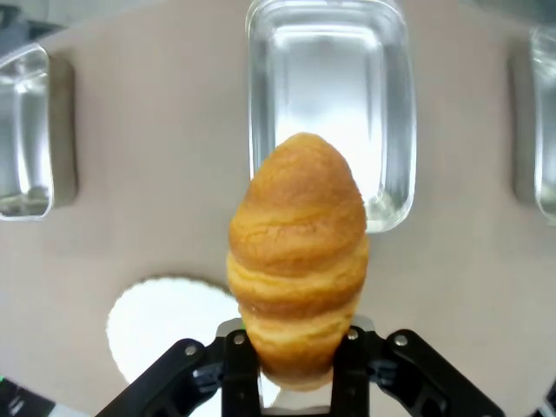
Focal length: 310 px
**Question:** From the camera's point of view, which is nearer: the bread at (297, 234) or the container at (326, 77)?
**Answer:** The bread.

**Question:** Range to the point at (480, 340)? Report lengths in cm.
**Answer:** About 31.4 cm.

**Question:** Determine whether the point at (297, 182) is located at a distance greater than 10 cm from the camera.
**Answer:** No.

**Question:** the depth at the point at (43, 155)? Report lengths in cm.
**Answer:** About 30.0 cm.

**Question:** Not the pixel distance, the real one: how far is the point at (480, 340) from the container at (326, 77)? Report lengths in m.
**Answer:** About 0.356 m.

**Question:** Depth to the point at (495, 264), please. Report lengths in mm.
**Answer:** About 292 mm.

